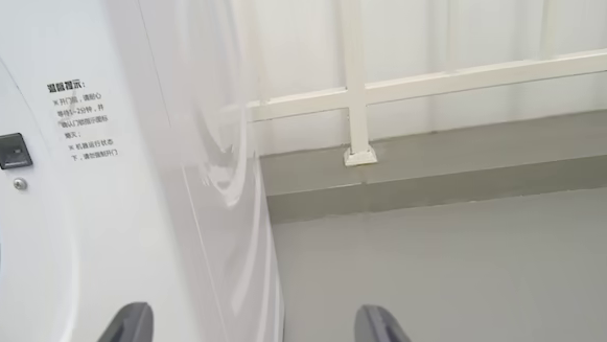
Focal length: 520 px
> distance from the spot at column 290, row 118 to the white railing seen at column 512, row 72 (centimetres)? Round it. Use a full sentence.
Measured point to point, the spot at column 290, row 118 and the white railing seen at column 512, row 72 are 50 centimetres apart.
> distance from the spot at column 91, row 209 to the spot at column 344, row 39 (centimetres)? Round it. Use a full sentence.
Measured point to point, the spot at column 91, row 209 and the spot at column 344, row 39 are 97 centimetres apart.
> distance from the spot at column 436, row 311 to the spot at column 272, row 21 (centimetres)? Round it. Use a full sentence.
Measured point to point, the spot at column 436, row 311 and the spot at column 272, row 21 are 75 centimetres apart.
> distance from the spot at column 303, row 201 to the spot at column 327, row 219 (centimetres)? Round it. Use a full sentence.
Measured point to point, the spot at column 303, row 201 and the spot at column 327, row 219 are 7 centimetres apart.
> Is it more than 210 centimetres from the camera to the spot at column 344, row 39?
no
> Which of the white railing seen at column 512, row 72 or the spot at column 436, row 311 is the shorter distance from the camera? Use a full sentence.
From the camera's viewpoint, the closer of the white railing seen at column 512, row 72 and the spot at column 436, row 311 is the spot at column 436, row 311.
